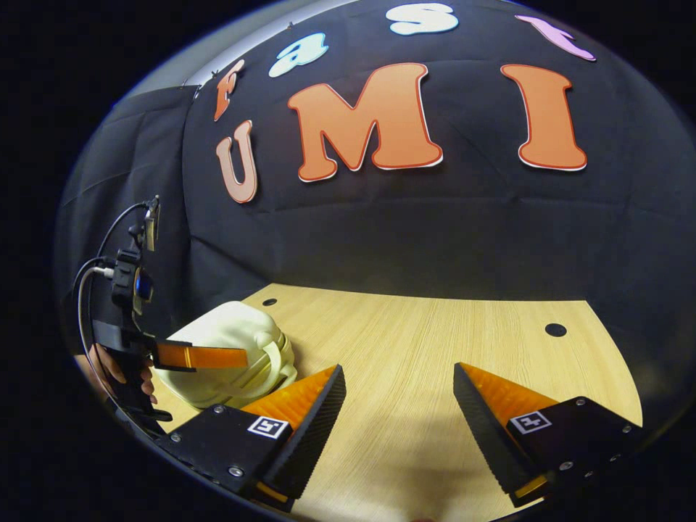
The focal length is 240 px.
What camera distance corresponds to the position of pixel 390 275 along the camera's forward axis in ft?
1.965

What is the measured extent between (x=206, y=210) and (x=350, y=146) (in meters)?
0.714

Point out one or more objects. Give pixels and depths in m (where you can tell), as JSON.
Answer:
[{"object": "black cloth wall", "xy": [435, 238], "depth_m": 0.488}, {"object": "suitcase", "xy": [231, 326]}]

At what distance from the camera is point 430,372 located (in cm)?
35.1

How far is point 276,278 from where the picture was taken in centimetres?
82.3

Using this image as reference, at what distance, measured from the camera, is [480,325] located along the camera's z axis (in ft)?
1.420

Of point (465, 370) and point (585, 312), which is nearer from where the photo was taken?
point (465, 370)

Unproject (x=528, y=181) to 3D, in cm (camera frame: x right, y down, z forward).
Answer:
(34.0, -18.4, 32.4)

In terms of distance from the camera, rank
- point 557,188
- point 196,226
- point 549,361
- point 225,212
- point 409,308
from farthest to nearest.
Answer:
point 196,226
point 225,212
point 409,308
point 557,188
point 549,361

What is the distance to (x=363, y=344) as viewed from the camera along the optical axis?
0.472 m

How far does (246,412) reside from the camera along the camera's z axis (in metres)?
0.078

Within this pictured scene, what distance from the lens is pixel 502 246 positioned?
16.52 inches

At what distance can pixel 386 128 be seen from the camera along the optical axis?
40.5 cm

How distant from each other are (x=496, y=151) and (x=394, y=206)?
0.851ft

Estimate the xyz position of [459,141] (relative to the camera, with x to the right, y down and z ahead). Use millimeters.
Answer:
(201, -267, 355)

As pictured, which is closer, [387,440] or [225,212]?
[387,440]

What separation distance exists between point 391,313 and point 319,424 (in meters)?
0.497

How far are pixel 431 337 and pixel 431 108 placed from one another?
1.778 ft
